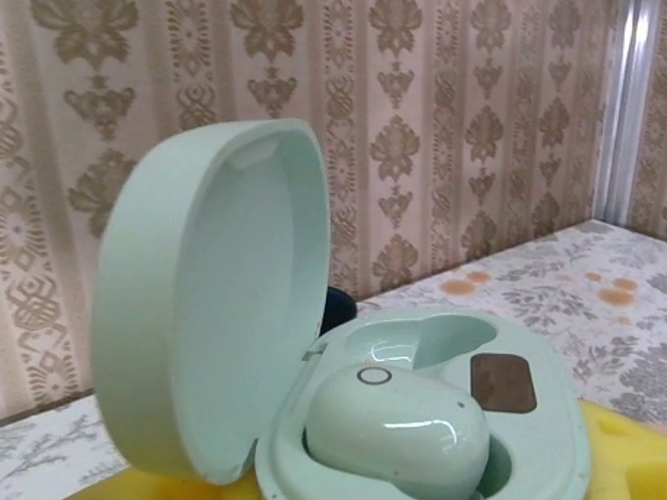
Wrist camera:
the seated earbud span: 2.0 centimetres
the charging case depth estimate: 6.7 centimetres
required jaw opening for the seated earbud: 1.2 centimetres
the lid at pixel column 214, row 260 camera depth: 6.9 centimetres
